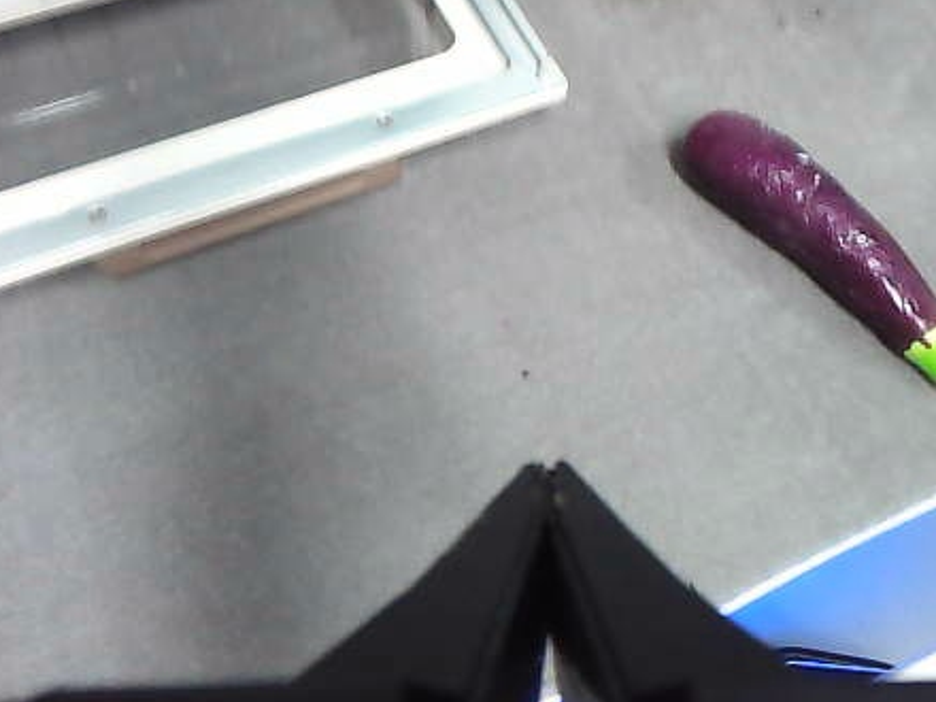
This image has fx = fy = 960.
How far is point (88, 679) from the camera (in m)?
0.35
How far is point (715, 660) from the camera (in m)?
0.08
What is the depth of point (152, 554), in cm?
37.4
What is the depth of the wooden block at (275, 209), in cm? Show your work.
True span ≈ 13.7 cm
Endpoints: (103, 270), (398, 166)
Span in pixels = √((398 − 103)² + (270 − 166)²) = 313 px
Distance = focal length × true span ÷ span in pixels = 960 × 13.7 ÷ 313 = 42.0 cm
